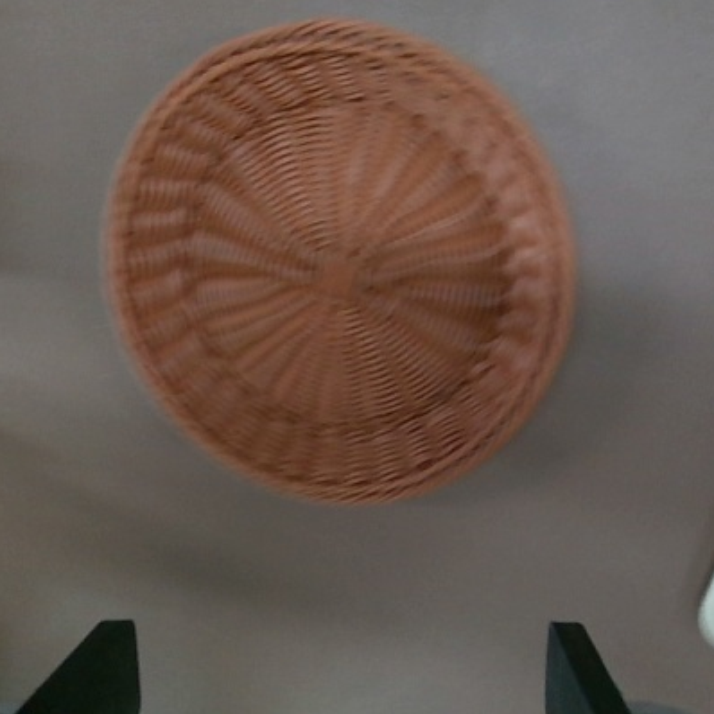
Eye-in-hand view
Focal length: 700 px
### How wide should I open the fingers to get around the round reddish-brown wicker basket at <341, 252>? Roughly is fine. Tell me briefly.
289 millimeters

